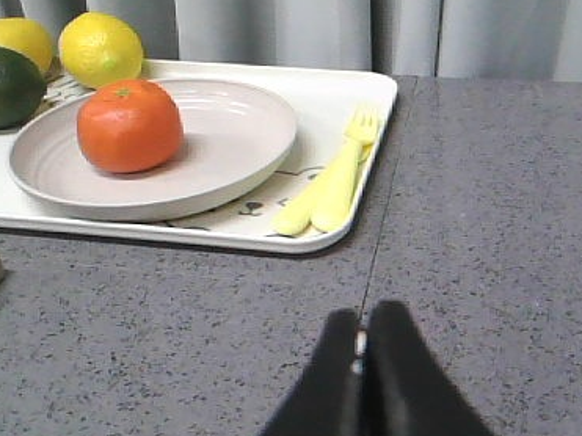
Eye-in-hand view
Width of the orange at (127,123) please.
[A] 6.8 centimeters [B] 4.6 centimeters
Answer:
[A] 6.8 centimeters
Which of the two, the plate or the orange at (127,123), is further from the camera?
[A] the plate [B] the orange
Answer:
[A] the plate
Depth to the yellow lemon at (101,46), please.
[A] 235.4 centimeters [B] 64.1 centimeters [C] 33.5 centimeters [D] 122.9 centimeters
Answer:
[B] 64.1 centimeters
